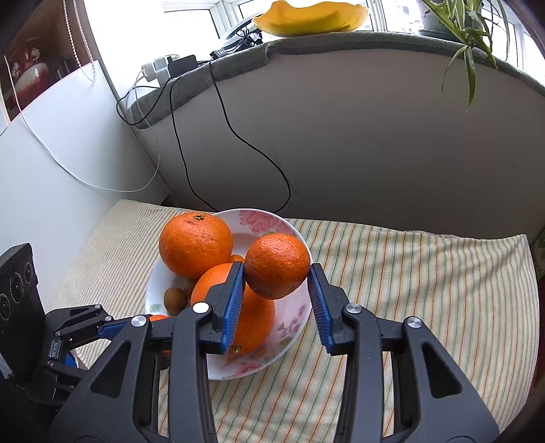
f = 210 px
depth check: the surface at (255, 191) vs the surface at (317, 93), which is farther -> The surface at (255, 191).
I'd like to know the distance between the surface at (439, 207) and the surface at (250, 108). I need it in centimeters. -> About 41.5 centimeters.
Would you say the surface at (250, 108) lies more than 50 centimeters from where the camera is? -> No.
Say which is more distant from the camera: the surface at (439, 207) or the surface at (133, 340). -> The surface at (439, 207).
